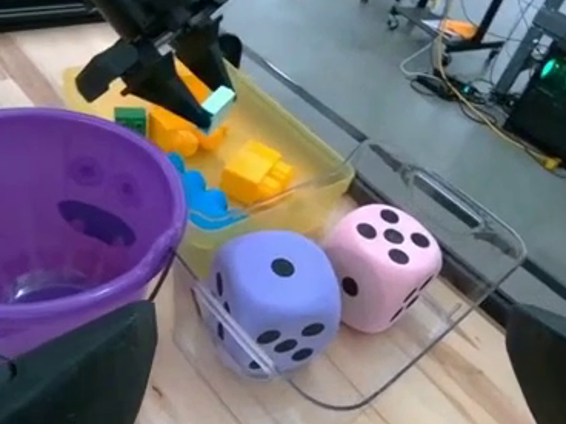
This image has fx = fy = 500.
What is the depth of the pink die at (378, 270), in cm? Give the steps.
Physical size ~ 8.7 cm
Edges: (335, 227), (412, 303)
Apparent size = sqrt((412 - 335)**2 + (303 - 227)**2) = 108 px
Distance from the camera = focal length * physical size / apparent size = 500 * 8.7 / 108 = 40.3 cm
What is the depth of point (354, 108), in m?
2.566
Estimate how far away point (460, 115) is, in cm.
279.6
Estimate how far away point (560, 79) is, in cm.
249.5
